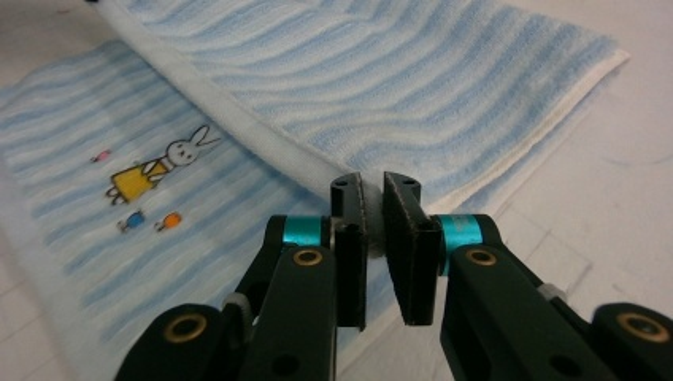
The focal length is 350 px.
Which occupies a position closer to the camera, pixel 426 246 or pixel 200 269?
pixel 426 246

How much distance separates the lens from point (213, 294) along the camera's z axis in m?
0.139

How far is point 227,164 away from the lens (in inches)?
6.98

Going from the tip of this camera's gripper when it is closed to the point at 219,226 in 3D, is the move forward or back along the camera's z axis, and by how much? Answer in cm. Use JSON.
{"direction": "forward", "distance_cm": 4.4}

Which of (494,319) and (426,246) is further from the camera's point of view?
(426,246)

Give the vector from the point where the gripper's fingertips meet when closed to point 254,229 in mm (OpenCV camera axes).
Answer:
(-45, 11, 43)

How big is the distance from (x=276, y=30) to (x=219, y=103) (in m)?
0.091

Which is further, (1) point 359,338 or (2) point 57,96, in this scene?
(2) point 57,96

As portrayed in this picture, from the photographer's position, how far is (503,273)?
62 mm

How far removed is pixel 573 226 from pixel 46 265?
23.4 centimetres

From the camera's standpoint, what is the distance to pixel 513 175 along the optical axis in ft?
0.563

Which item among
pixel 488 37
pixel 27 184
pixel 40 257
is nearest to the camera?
pixel 40 257

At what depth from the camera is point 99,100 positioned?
209mm

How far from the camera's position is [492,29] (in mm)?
203

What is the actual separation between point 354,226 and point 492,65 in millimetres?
168

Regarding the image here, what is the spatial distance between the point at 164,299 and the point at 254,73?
13.4cm

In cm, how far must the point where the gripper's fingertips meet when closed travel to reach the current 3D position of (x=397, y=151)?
6.4

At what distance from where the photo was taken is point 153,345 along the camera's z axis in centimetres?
5.0

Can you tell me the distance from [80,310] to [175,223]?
0.048 metres

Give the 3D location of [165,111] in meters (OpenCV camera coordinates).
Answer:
(-0.099, -0.046, 0.201)

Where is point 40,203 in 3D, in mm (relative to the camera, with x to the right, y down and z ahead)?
(-144, 7, 166)

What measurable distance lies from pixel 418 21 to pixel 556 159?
0.122 metres

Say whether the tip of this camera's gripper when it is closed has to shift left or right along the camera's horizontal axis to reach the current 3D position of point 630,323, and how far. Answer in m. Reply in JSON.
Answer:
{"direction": "right", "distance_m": 0.038}

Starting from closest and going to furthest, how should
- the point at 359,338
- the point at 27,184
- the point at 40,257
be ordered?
the point at 359,338 → the point at 40,257 → the point at 27,184

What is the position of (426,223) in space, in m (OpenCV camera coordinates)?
(0.020, 0.007, 0.076)

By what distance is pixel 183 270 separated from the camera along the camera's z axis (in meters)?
0.145

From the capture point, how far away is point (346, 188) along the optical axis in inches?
3.65
